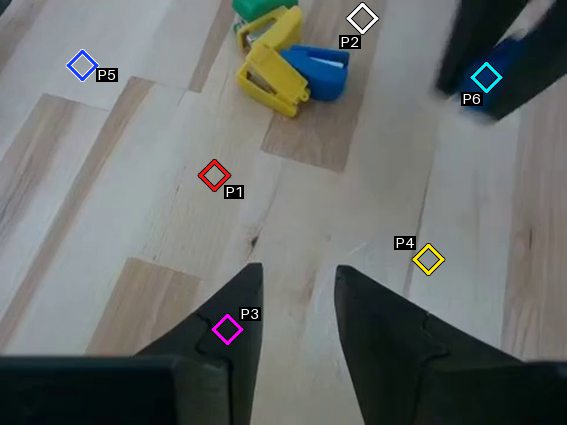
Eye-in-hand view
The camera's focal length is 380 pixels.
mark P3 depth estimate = 6.7 centimeters
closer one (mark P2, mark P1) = mark P1
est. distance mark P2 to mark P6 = 13.2 centimeters
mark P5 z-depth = 22.2 centimeters
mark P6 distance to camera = 13.8 centimeters
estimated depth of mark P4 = 19.1 centimeters
